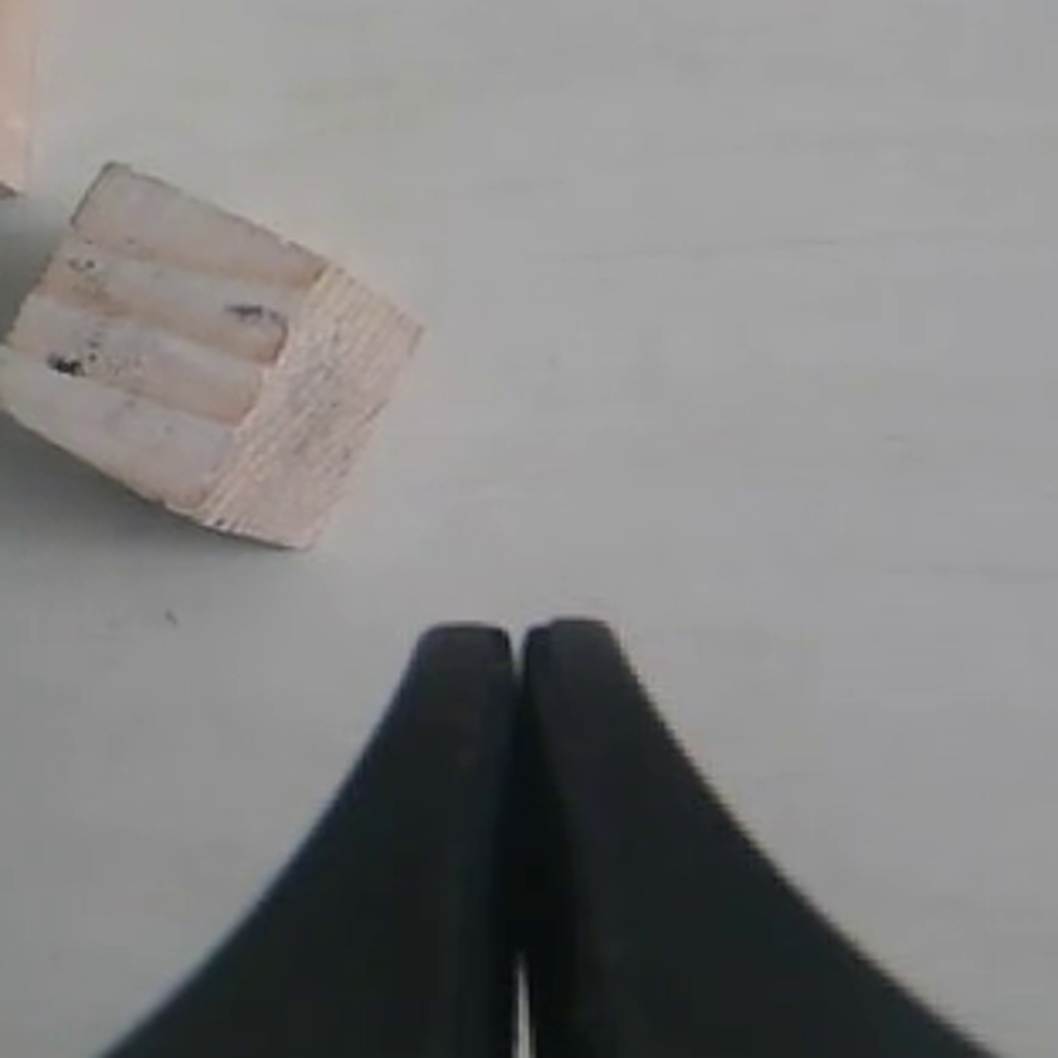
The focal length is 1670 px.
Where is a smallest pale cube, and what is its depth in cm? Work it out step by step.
Position in the image: (188, 350)
Edges: (42, 282), (363, 442)
Span in the image = sqrt((363 - 42)**2 + (442 - 282)**2) = 359 px
True span ~ 6.7 cm
Distance = focal length * true span / span in the image = 1670 * 6.7 / 359 = 31.2 cm
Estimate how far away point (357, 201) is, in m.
0.341
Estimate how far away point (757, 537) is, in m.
0.299
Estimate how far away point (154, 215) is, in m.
0.295
